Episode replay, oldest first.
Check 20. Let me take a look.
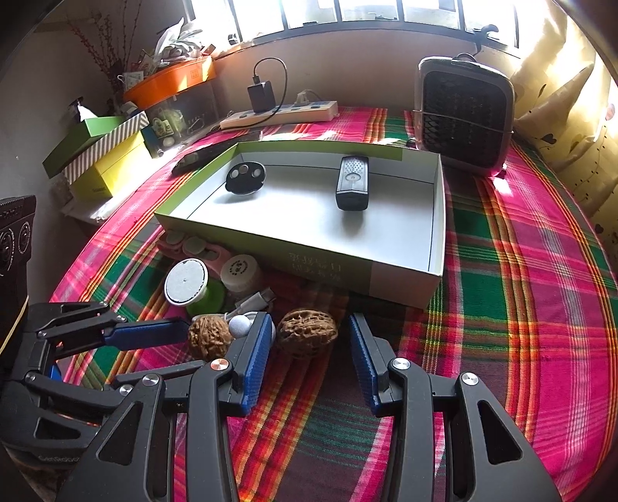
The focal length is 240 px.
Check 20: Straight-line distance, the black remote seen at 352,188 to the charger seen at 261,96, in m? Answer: 0.374
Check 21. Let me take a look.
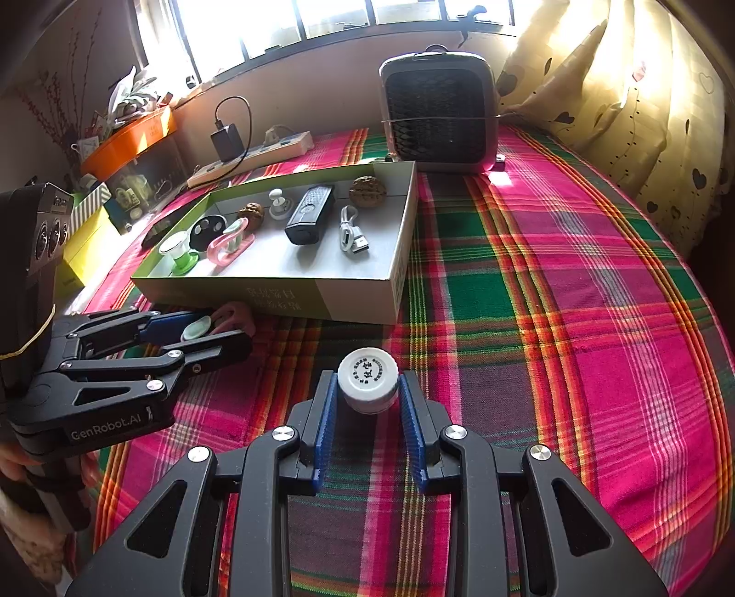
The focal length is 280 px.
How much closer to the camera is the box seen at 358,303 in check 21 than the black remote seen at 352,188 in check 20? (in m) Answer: 0.038
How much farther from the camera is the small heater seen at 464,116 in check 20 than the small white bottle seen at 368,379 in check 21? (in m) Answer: 0.056
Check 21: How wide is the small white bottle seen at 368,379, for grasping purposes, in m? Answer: 0.025
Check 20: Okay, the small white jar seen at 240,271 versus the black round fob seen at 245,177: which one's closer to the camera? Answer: small white jar
